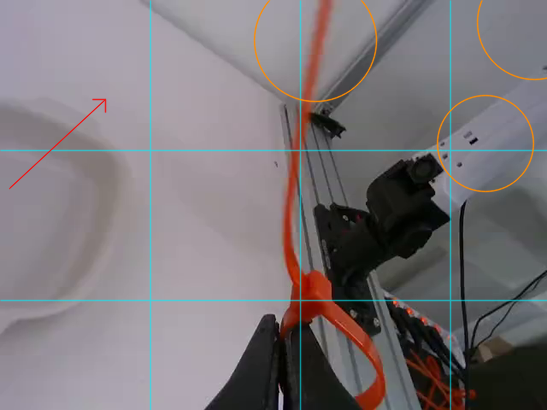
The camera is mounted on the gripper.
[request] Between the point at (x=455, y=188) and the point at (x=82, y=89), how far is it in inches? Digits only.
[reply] 17.9
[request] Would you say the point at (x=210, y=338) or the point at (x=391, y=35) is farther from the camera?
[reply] point at (x=391, y=35)
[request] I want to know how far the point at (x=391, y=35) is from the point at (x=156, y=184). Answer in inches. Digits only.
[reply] 25.1
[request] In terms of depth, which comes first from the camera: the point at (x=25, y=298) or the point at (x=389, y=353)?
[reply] point at (x=25, y=298)
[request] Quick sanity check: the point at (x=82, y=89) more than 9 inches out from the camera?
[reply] Yes.
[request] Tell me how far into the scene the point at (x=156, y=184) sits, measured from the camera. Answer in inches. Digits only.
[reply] 15.4
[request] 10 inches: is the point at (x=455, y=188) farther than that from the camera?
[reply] Yes.
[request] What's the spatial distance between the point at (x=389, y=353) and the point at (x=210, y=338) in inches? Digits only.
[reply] 8.8
